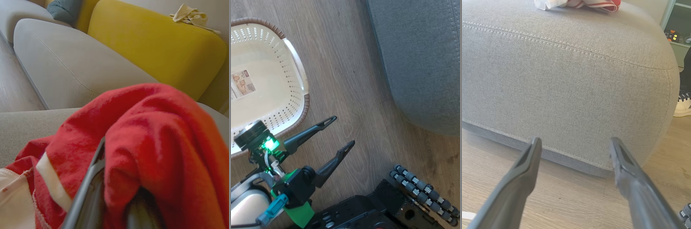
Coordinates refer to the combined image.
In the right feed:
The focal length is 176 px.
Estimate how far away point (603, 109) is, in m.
0.297
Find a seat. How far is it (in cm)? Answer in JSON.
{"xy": [546, 77], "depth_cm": 29.8}
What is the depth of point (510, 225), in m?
0.064
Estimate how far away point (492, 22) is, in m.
0.304
